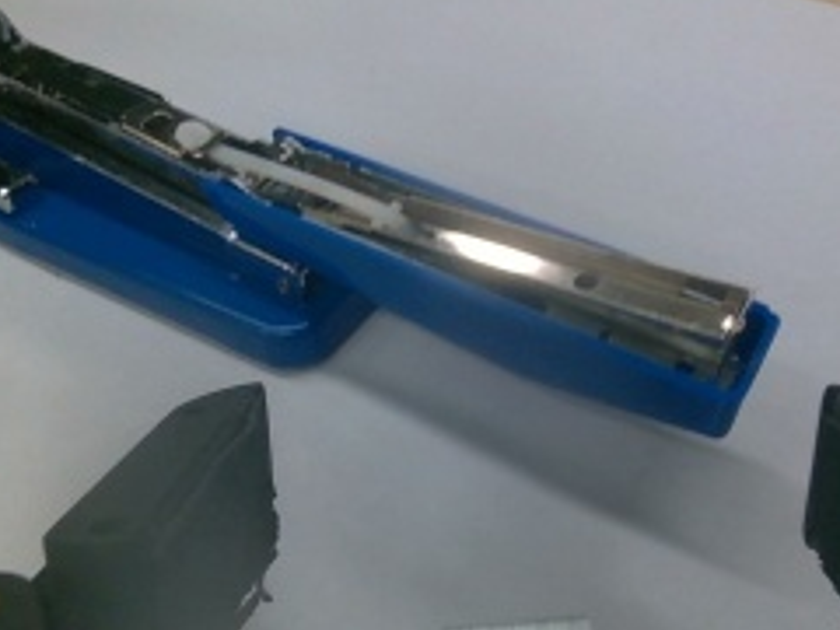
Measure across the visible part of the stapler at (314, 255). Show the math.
Actual span: about 4.8 cm
Endpoints: (272, 367), (353, 154)
Apparent span = sqrt((353 - 272)^2 + (367 - 154)^2) = 228 px
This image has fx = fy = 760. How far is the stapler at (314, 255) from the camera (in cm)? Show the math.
Distance from the camera = focal length * actual span / apparent span = 760 * 4.8 / 228 = 16.0 cm
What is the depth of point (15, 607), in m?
0.060
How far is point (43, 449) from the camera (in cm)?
15.0
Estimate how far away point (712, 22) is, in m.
0.275
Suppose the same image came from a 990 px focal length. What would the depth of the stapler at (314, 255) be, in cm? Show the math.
Distance from the camera = focal length * actual span / apparent span = 990 * 4.8 / 228 = 20.8 cm
